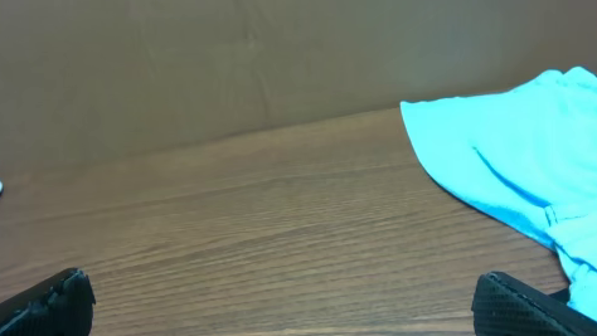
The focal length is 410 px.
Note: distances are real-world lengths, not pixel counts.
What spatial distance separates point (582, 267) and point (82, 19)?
0.637 meters

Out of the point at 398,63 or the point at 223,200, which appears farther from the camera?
the point at 398,63

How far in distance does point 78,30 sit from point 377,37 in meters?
0.433

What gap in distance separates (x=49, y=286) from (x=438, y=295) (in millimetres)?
290

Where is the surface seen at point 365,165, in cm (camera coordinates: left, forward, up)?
(-8.0, 49.4, 0.4)

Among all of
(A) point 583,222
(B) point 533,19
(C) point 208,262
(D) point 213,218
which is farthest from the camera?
(B) point 533,19

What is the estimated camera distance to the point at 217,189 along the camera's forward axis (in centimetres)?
52.2

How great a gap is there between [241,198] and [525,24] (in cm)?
46.1

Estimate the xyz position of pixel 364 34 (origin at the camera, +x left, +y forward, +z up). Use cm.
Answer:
(-9.4, 57.5, 19.0)

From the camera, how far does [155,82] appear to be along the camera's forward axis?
611 millimetres

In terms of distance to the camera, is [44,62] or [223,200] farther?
[44,62]

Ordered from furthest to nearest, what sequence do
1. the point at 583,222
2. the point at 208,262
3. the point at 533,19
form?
the point at 533,19
the point at 208,262
the point at 583,222

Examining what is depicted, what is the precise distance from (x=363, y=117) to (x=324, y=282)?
325 millimetres

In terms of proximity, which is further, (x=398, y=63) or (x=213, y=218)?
(x=398, y=63)

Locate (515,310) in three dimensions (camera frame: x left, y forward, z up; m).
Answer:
(-0.042, 0.082, -0.027)

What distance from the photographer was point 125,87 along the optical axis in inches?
24.20

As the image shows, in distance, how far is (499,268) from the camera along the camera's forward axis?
32.4 cm

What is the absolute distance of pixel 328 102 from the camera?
2.061 feet

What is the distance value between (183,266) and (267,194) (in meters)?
0.129

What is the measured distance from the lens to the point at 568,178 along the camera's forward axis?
37.4 cm

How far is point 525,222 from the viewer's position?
1.143 feet

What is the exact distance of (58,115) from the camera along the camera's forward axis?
0.643 m

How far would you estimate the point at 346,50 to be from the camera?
58.7 cm
